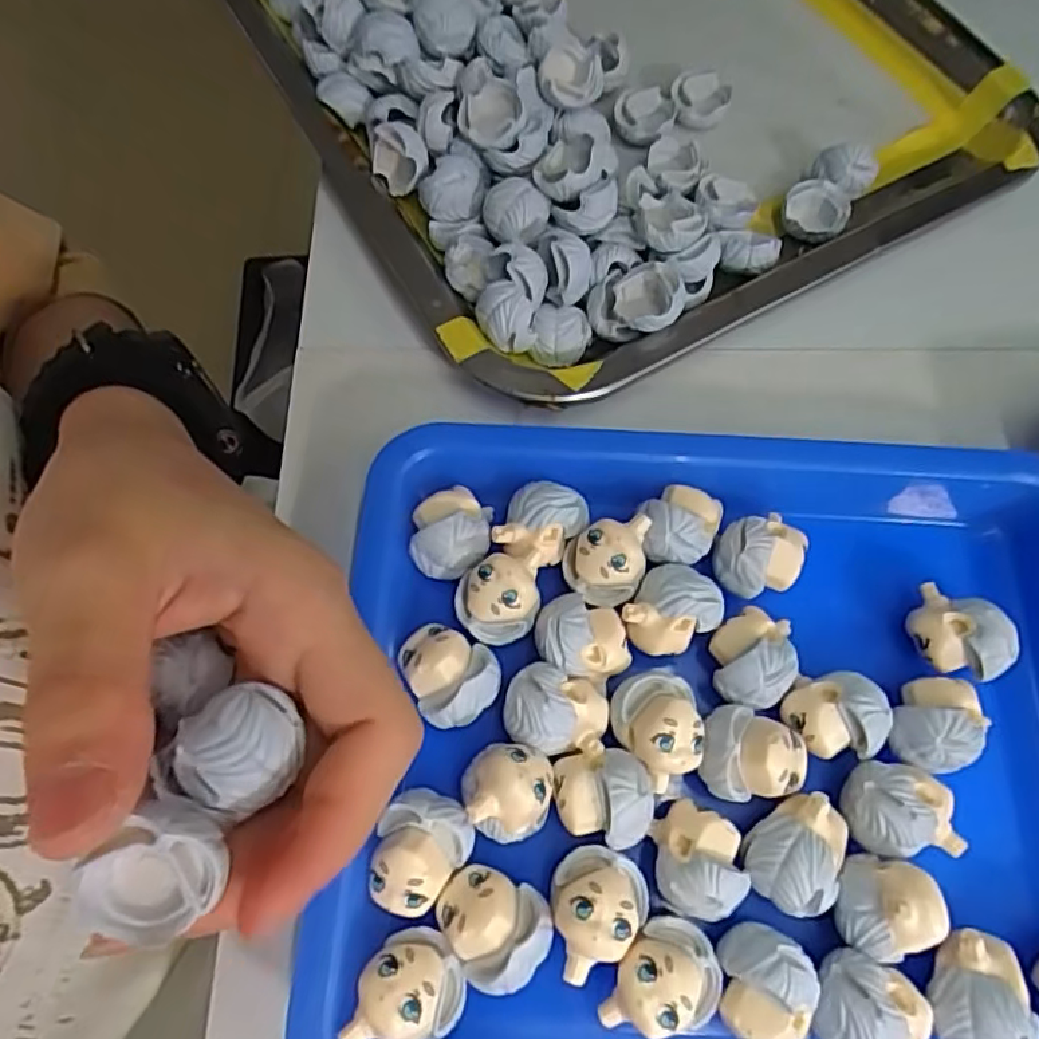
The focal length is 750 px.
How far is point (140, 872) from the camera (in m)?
0.12
